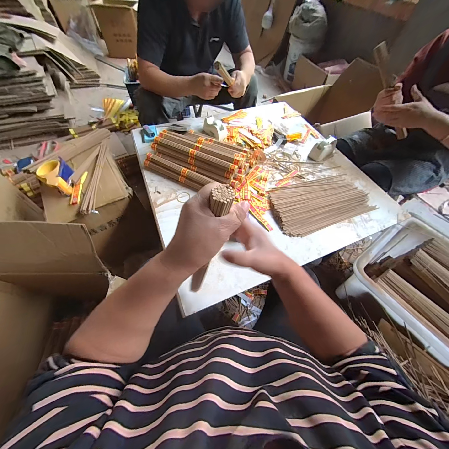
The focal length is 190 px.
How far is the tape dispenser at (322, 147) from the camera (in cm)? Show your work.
Endpoints: (332, 136), (315, 161)
Physical size ≈ 12.3 cm
Apparent size = √((332 - 315)² + (161 - 136)²) = 30 px
Distance from the camera = focal length · physical size / apparent size = 190 · 12.3 / 30 = 77.9 cm
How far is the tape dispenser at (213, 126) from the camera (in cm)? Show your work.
Endpoints: (203, 121), (227, 135)
Physical size ≈ 11.5 cm
Apparent size = √((227 - 203)² + (135 - 121)²) = 28 px
Distance from the camera = focal length · physical size / apparent size = 190 · 11.5 / 28 = 78.0 cm
